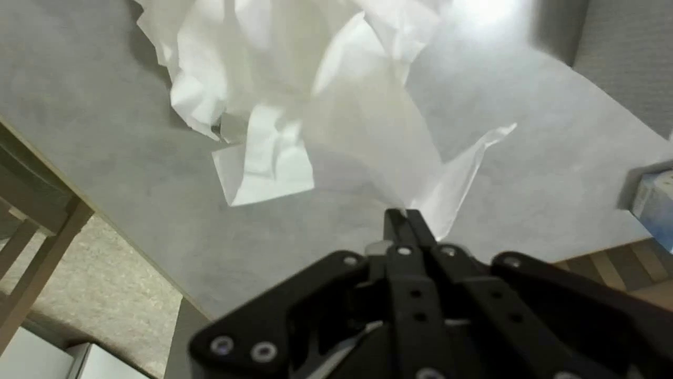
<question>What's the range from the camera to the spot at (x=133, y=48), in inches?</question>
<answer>It's about 14.3 in away.</answer>
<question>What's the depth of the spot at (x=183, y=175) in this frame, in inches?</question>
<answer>Looks like 18.1 in.</answer>
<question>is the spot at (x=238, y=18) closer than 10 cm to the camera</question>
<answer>no</answer>
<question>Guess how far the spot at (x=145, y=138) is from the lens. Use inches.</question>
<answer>Approximately 16.8 in.</answer>
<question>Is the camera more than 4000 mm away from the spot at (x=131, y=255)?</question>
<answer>no</answer>
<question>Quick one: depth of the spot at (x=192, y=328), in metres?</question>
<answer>Approximately 0.948 m.</answer>
